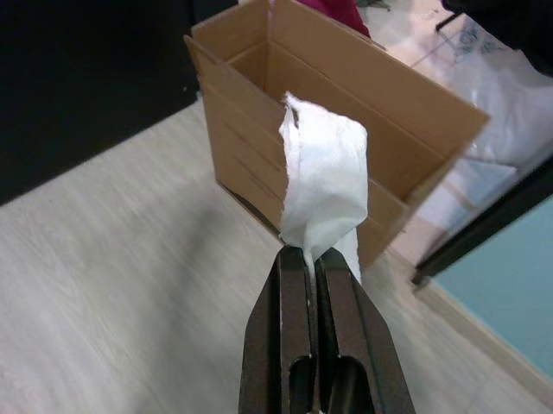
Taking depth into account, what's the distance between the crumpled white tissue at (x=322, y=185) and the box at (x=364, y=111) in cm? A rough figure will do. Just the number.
54

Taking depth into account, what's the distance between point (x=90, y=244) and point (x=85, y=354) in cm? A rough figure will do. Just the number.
23

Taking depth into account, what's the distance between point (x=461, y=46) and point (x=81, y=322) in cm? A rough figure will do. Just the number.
97

